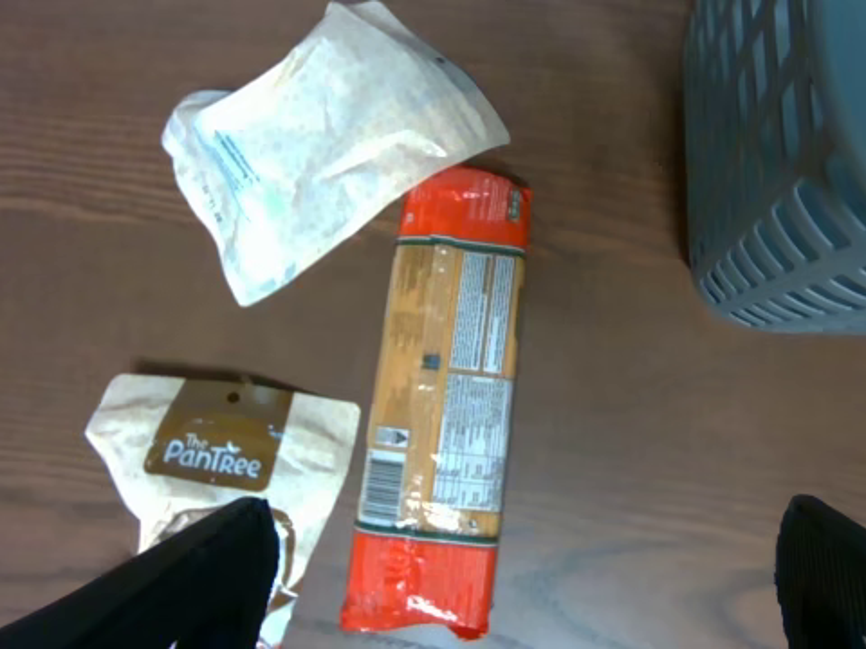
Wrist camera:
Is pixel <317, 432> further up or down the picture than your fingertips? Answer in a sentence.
In the picture, pixel <317, 432> appears further up.
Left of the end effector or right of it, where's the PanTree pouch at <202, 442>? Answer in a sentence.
To center on the PanTree pouch at <202, 442>, the arm must translate left.
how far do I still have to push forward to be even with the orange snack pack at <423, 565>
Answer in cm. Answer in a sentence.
The approach-axis offset between the TCP and the orange snack pack at <423, 565> is 17.4 cm.
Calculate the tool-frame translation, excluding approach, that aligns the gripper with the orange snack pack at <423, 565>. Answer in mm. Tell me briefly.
You'd move 50 mm to the left and 205 mm down.
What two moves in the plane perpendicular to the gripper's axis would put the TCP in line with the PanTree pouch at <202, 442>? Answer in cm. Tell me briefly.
It's 18.3 cm to the left and 14.4 cm down.
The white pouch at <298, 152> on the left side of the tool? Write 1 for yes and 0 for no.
1
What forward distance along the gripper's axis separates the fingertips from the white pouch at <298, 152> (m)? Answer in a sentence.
The approach-axis offset between the TCP and the white pouch at <298, 152> is 0.315 m.
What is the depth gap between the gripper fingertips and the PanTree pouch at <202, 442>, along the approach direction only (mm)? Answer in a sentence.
Projected onto the approach axis, the distance from the fingertips to the PanTree pouch at <202, 442> comes to 211 mm.
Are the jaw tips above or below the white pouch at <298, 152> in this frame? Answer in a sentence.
The jaw tips appear below the white pouch at <298, 152> in the frame.
